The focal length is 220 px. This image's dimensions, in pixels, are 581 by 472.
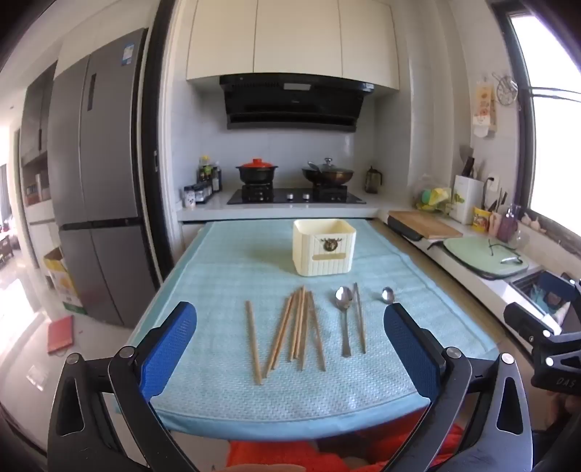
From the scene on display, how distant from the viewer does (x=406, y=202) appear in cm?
116.7

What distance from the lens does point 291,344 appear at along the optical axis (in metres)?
0.383

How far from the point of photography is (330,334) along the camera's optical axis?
1.326 ft

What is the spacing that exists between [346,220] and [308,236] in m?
0.552

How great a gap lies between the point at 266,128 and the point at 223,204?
2.231ft

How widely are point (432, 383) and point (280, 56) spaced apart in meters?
1.351

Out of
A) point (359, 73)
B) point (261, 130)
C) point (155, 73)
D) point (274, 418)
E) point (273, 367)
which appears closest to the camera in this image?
point (274, 418)

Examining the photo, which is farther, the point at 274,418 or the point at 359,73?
the point at 359,73

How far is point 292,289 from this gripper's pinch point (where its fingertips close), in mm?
434

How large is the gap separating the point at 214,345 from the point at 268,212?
29.41 inches

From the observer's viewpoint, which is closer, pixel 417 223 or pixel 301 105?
pixel 417 223

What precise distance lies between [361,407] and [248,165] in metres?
1.217

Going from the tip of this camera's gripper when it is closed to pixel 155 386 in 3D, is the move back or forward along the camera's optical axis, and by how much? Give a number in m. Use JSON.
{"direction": "back", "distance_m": 0.070}

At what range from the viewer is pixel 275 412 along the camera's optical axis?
0.254 meters

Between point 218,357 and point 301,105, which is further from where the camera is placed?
point 301,105

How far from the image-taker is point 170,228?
96.0cm

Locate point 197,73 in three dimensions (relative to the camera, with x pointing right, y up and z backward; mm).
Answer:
(-498, 908, -899)

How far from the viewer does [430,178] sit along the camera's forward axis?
1.079m

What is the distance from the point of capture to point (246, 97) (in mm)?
1143

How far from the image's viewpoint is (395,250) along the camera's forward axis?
0.759 metres

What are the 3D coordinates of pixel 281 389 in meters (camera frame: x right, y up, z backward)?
(-0.011, -0.228, -0.289)

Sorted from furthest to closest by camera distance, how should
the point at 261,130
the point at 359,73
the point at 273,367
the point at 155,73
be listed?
the point at 261,130 > the point at 359,73 > the point at 155,73 > the point at 273,367

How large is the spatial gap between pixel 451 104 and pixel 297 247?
1166mm

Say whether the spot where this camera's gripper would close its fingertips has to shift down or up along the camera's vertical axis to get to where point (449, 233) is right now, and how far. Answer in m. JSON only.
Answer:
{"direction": "up", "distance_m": 0.063}

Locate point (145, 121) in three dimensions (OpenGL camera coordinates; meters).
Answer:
(-0.638, 0.531, -0.745)

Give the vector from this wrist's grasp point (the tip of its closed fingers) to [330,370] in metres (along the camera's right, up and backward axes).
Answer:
(0.069, -0.181, -0.192)

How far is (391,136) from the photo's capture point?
1.222 meters
